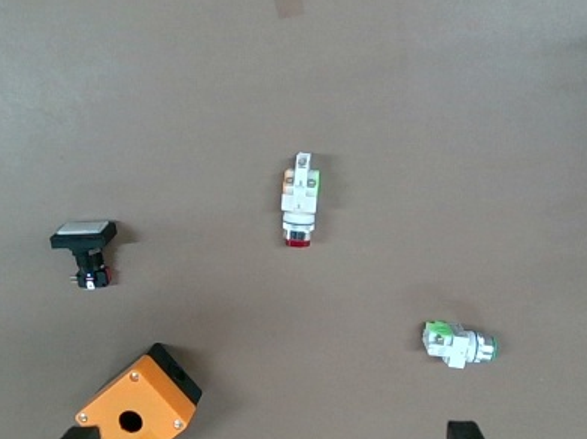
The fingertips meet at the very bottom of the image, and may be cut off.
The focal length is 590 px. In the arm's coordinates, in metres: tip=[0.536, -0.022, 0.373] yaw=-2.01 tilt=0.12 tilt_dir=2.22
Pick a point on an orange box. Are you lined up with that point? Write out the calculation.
Orange box: pixel (145, 406)
Where the gripper would land: (325, 205)
Offset right in the image ~ -0.162 m
Offset up in the image ~ -0.169 m
Image right, in the arm's axes = (cos(yaw), sin(yaw)) = (cos(-2.01), sin(-2.01)) = (-0.425, -0.905)
Image up, in the arm's axes = (-sin(yaw), cos(yaw)) = (0.905, -0.425)
Move = offset right * image right + offset up * image up = -0.162 * (-0.425, -0.905) + (-0.169) * (0.905, -0.425) = (-0.084, 0.218) m
New position = tip + move = (0.536, -0.022) + (-0.084, 0.218) = (0.452, 0.196) m
Distance to move = sqrt((-0.084)**2 + 0.218**2) = 0.234 m
Lined up (within 0.02 m)? 0.234 >= 0.02, so no
